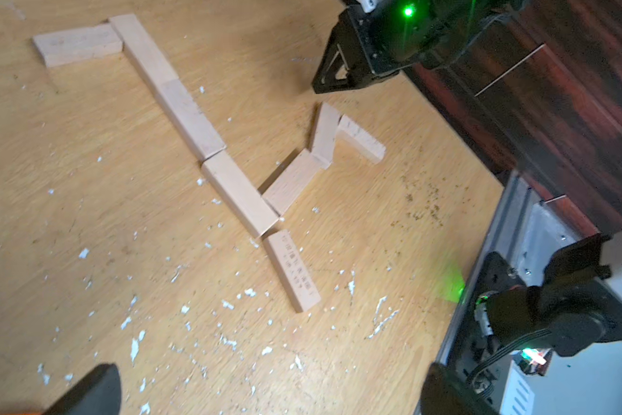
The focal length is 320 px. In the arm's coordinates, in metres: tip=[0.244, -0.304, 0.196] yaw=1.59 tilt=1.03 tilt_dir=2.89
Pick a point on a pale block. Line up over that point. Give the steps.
Pale block: pixel (283, 252)
Where the gripper would land: (167, 383)
Error right in the picture ≈ 0.095 m
Error up in the picture ≈ 0.107 m
Picture right, in the arm's axes = (cos(yaw), sin(yaw)) = (cos(1.59), sin(1.59)) = (-0.019, 1.000)
Picture up, in the arm's axes = (-sin(yaw), cos(yaw)) = (-1.000, -0.019)
Move = error right × picture right + error up × picture up = 0.095 × (-0.019, 1.000) + 0.107 × (-1.000, -0.019) = (-0.109, 0.093) m
Target = tip + move = (0.244, -0.304) + (-0.109, 0.093) = (0.135, -0.211) m
Distance to move = √((-0.109)² + 0.093²) = 0.143 m
Lined up to begin with (within 0.02 m)? 0.143 ≥ 0.02, so no
